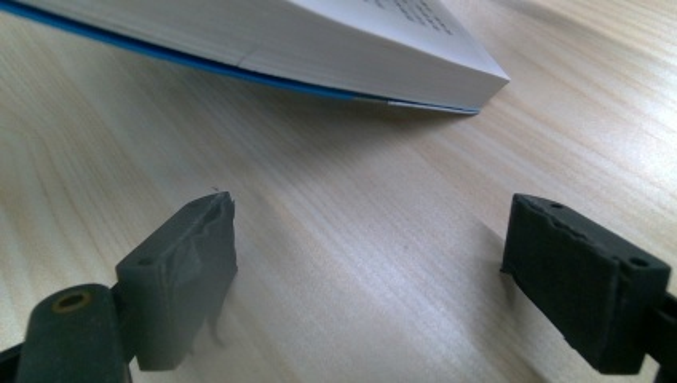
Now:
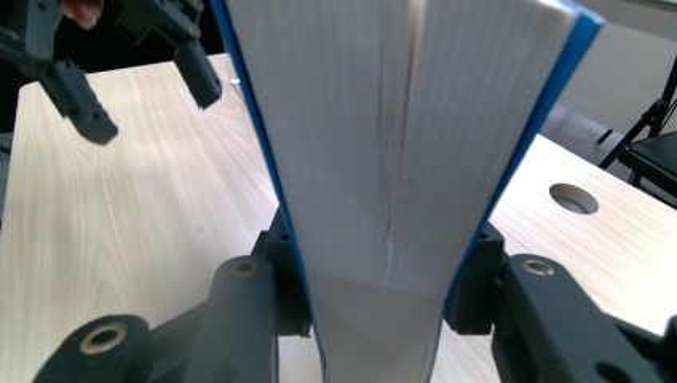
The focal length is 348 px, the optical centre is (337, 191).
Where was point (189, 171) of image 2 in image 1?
out of view
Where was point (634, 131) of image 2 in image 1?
out of view
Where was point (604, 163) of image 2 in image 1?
out of view
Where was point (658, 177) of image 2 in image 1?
out of view
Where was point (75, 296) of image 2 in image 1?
out of view
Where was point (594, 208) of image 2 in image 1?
out of view
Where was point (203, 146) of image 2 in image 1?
out of view
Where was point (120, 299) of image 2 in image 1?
out of view
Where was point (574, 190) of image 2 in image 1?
out of view
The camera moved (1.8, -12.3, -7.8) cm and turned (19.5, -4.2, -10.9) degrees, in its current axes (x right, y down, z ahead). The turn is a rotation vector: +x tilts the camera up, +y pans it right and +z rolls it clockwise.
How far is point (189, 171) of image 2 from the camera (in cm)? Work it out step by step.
In image 1: out of view, so can't triangulate
Depth by eye: about 37.9 cm
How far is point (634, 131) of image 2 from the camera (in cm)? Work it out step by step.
In image 1: out of view, so can't triangulate
Depth by eye: about 96.9 cm
